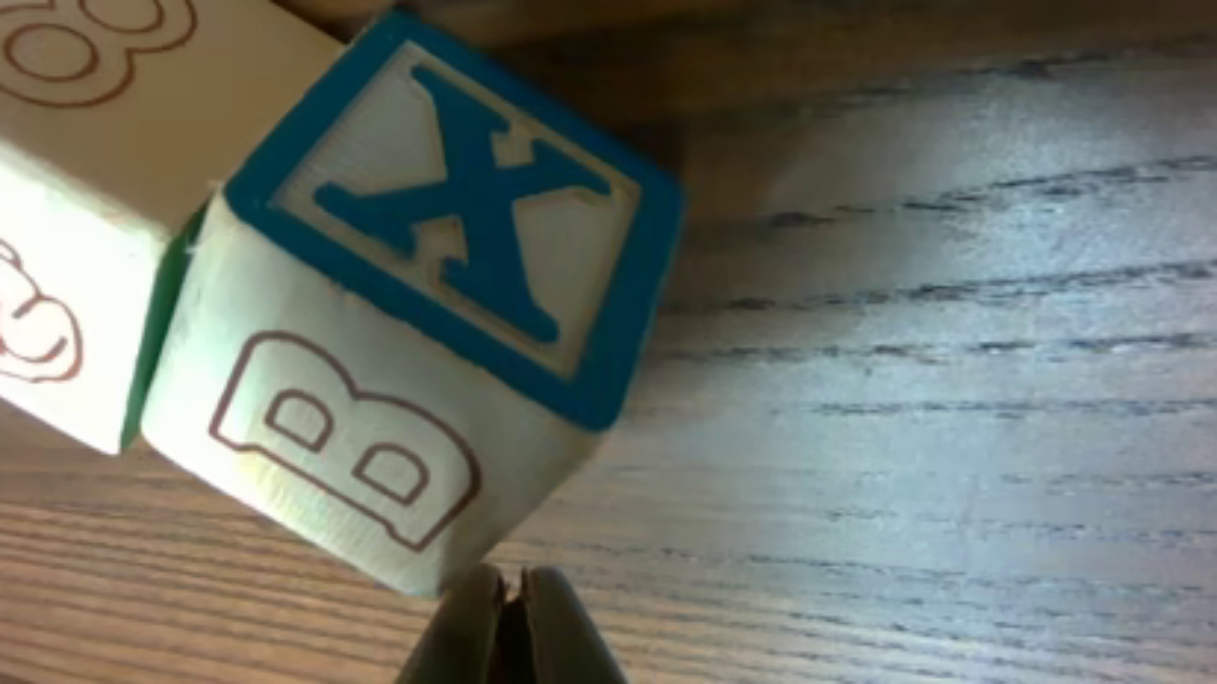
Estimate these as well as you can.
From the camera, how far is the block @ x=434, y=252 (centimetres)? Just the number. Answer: 6.8
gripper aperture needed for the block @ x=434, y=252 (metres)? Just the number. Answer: 0.030
